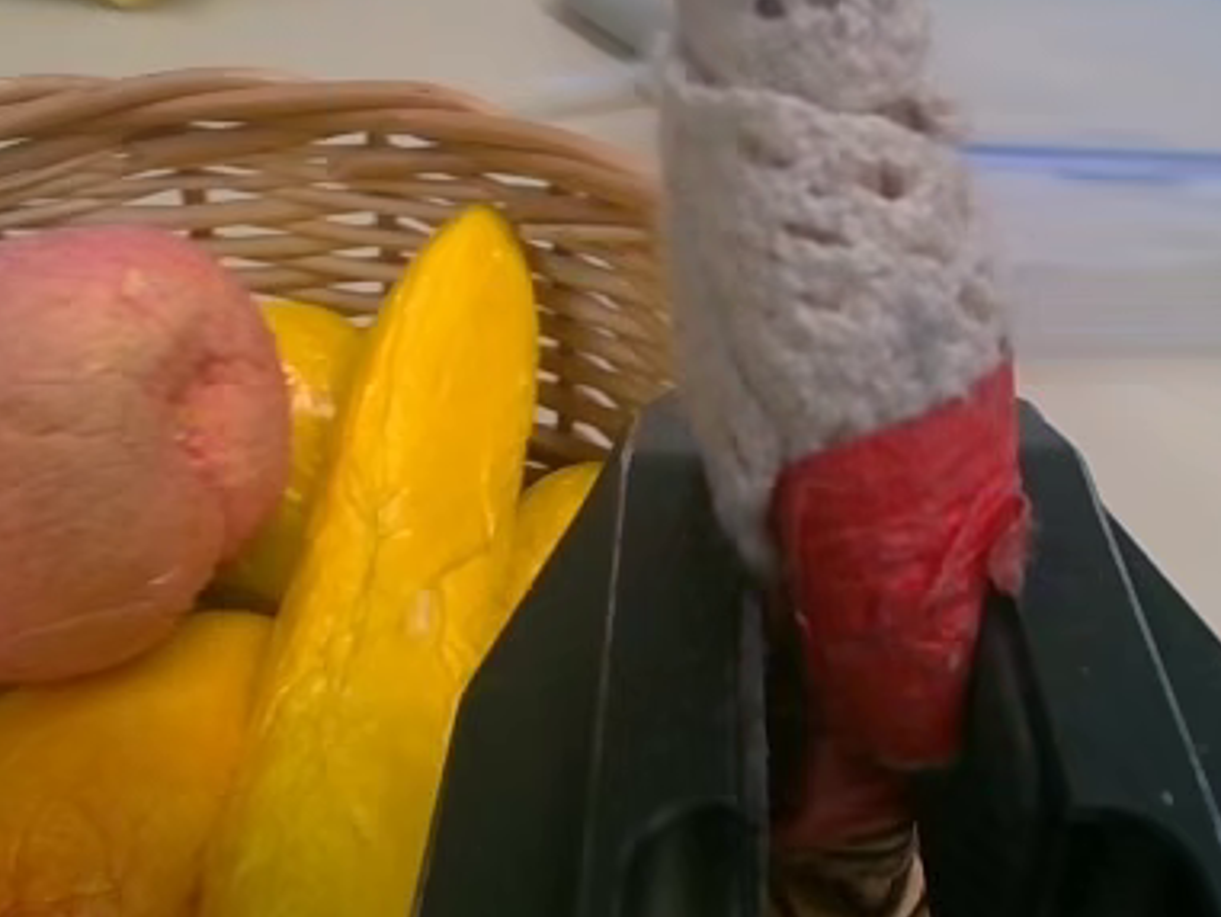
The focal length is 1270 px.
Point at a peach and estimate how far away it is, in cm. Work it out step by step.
Pixel: (43, 437)
Opposite edges: (40, 235), (40, 678)
Size in the image = 678 - 235 = 443 px
Actual size ≈ 6.1 cm
Depth = focal length * actual size / size in the image = 1270 * 6.1 / 443 = 17.5 cm
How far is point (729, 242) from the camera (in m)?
0.061
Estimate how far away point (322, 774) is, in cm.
15.1
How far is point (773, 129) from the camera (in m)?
0.060
